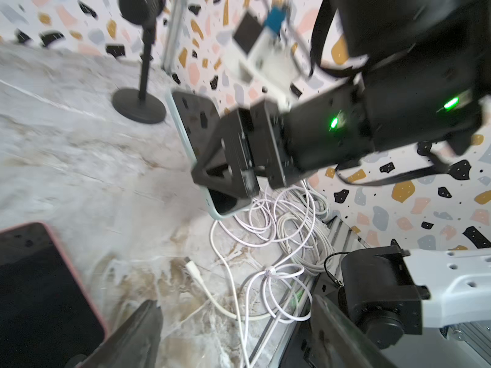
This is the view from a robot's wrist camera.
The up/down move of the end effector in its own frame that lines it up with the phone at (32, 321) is 86mm down.
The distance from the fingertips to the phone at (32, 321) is 202mm.
